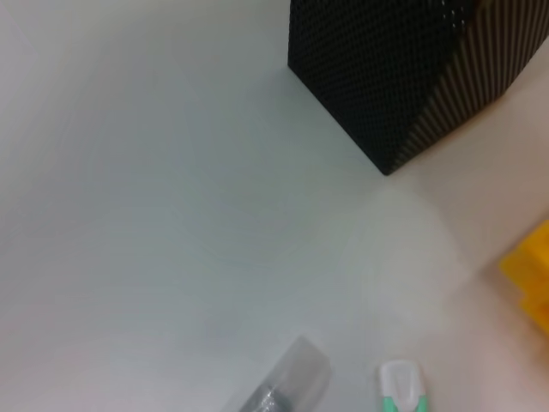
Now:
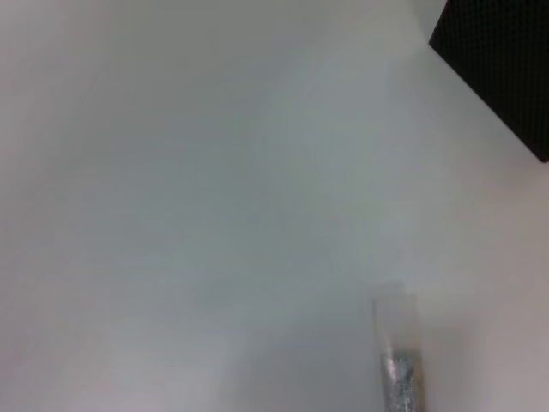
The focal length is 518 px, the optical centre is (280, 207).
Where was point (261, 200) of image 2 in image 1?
[112, 200]
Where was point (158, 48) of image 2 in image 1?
[30, 54]
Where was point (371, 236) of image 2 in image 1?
[216, 238]
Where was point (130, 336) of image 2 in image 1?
out of view
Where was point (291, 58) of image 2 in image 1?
[157, 69]
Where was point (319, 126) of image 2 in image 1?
[178, 132]
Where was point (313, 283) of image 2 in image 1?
[154, 282]
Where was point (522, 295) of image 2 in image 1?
[355, 298]
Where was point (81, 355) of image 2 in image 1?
out of view
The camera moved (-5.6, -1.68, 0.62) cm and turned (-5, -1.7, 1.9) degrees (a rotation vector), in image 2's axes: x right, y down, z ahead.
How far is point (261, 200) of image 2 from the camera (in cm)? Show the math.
In image 1: (112, 200)
Lens distortion: small
Without the rotation = (112, 200) rotated by (5, 1.7, -1.9) degrees = (127, 160)
Disparity in x = 127 − 261 = -134 px
Pixels from centre = 127 − 280 = -153 px
Depth = (focal length × move right − pixels from centre × move ahead) ÷ disparity = (518 × (-5.6) − (-153) × 0.62) ÷ (-134) = (-2900.8 − (-94.86)) ÷ (-134) = -2805.94 ÷ (-134) = 20.9 cm
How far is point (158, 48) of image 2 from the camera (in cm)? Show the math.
In image 1: (30, 54)
Lens distortion: small
Without the rotation = (30, 54) rotated by (5, 1.7, -1.9) degrees = (36, 14)
Disparity in x = 36 − 158 = -122 px
Pixels from centre = 36 − 280 = -244 px
Depth = (focal length × move right − pixels from centre × move ahead) ÷ disparity = (518 × (-5.6) − (-244) × 0.62) ÷ (-122) = (-2900.8 − (-151.28)) ÷ (-122) = -2749.52 ÷ (-122) = 22.5 cm
